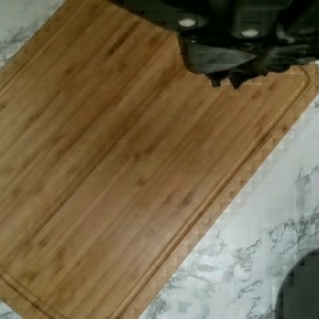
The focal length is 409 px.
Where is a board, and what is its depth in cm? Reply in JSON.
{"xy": [101, 173], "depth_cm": 44.4}
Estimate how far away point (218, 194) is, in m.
0.441
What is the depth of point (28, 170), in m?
0.449
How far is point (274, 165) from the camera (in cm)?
45.3
